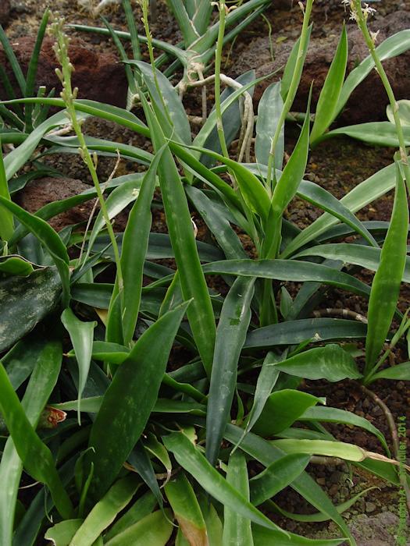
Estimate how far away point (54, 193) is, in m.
1.335
